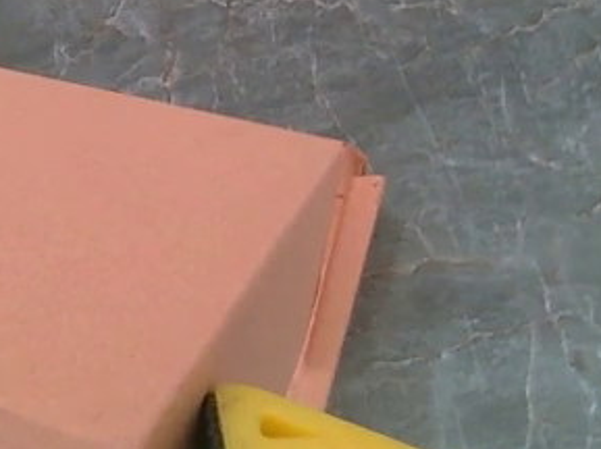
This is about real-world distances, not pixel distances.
What is the direct line distance between the spot at pixel column 240, row 71 and the spot at pixel column 171, row 242?
0.108 m

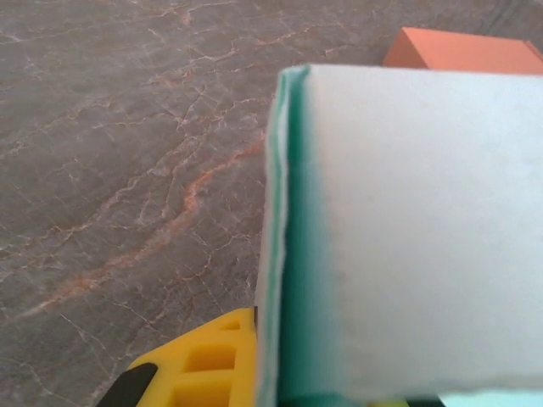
What is the direct line distance between the spot at pixel column 172, row 135 and the spot at pixel column 25, row 261?
0.114 m

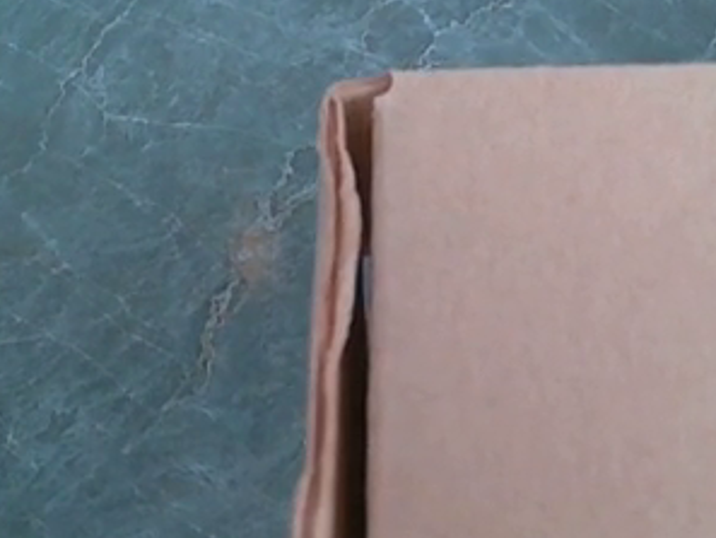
What is the direct line distance between the spot at pixel column 251, row 529 and the spot at pixel column 276, row 522?
0.005 m

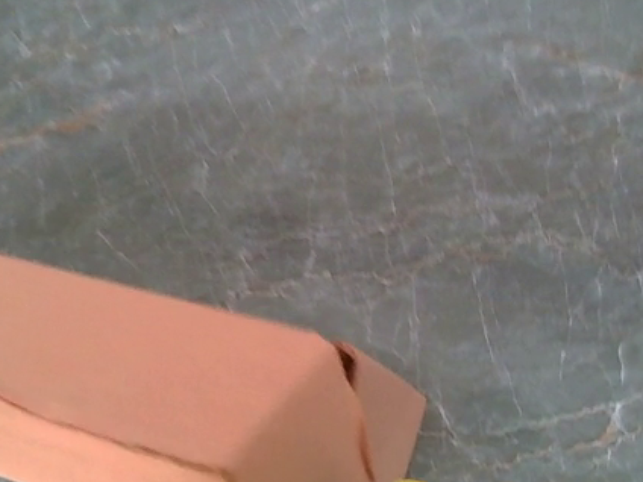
What is the direct line distance between the spot at pixel column 37, row 40 and the spot at pixel column 608, row 115?
0.261 m

